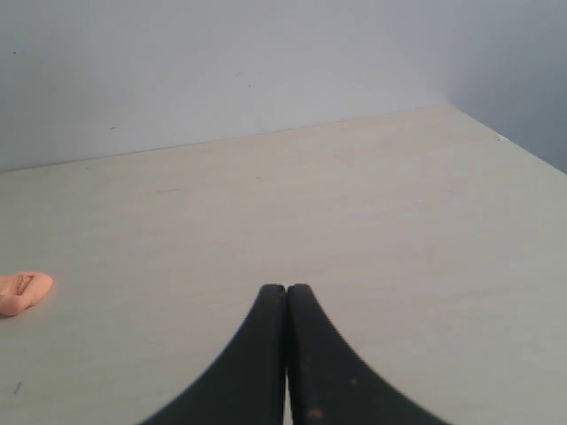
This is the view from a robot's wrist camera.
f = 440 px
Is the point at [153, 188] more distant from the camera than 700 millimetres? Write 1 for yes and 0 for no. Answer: 0
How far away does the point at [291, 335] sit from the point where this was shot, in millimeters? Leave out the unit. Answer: 94
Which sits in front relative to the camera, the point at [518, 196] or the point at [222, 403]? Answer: point at [222, 403]
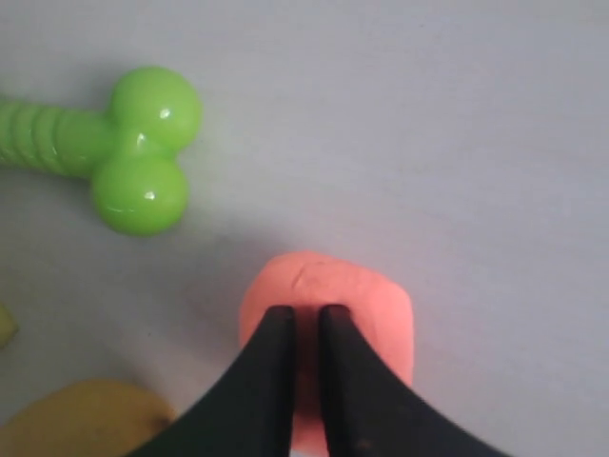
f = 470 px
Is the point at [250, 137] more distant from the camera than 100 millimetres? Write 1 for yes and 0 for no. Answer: 1
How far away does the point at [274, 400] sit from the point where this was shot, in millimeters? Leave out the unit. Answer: 76
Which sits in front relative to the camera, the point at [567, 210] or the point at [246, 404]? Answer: point at [246, 404]
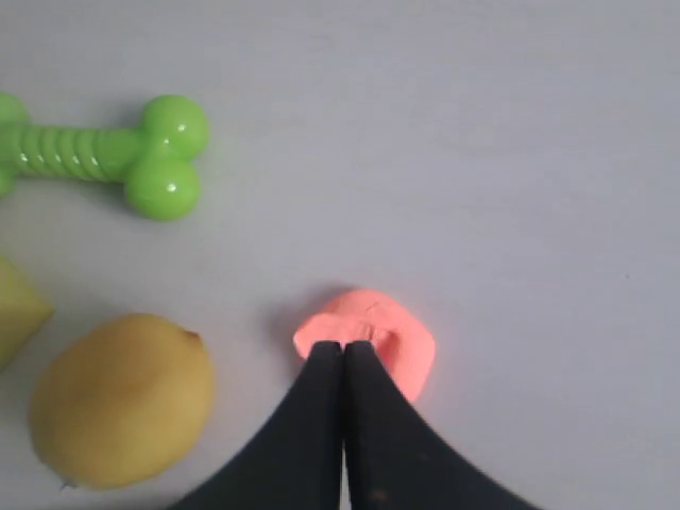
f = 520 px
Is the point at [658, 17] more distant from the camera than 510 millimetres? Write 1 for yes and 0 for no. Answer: 0
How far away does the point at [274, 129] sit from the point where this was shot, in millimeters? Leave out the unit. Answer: 251
